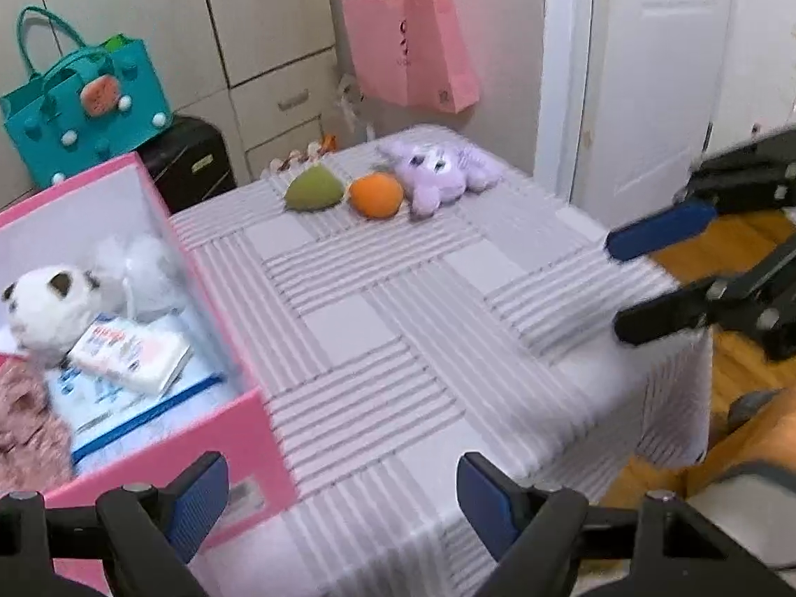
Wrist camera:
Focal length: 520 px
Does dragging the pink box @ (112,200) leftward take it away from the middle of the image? yes
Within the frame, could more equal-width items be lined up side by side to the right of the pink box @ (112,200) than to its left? yes
